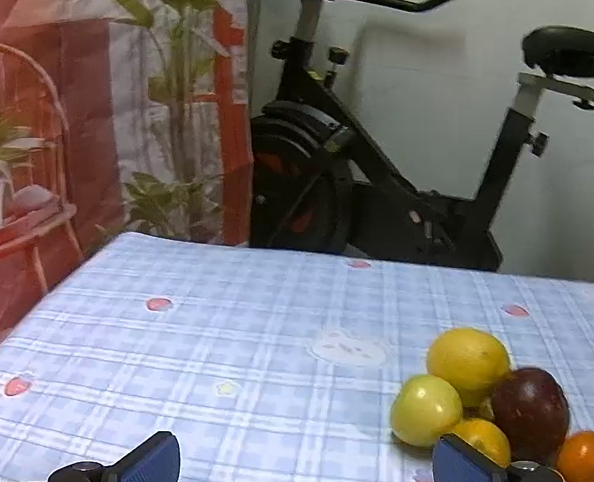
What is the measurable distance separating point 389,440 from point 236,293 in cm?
23.3

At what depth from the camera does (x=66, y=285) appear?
1.658 ft

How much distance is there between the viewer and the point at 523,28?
1134 millimetres

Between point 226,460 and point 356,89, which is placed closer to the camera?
point 226,460

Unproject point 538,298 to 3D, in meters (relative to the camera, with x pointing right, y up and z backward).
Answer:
(0.261, -0.054, -0.489)

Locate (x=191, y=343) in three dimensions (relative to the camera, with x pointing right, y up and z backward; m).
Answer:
(-0.089, -0.085, -0.403)

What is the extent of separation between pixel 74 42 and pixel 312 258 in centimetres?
62.7

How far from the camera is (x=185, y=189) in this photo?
1115 millimetres

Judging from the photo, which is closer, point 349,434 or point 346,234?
point 349,434

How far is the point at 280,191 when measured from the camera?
1353 millimetres

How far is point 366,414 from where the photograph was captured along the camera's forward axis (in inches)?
12.83

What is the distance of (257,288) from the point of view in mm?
498

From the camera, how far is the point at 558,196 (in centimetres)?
123.2

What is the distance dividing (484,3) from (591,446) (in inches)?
49.18

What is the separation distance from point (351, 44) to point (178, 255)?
1.11m

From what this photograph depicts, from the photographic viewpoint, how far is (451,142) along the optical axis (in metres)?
1.36

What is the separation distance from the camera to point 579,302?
0.48 meters

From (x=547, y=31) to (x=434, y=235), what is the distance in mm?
576

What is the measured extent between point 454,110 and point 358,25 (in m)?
0.39

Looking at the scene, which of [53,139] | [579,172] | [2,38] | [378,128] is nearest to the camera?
[2,38]

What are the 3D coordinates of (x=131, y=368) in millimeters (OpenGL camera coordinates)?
(-133, -98, -370)

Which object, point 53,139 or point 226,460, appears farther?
point 53,139

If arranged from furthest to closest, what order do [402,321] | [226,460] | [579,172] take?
[579,172], [402,321], [226,460]
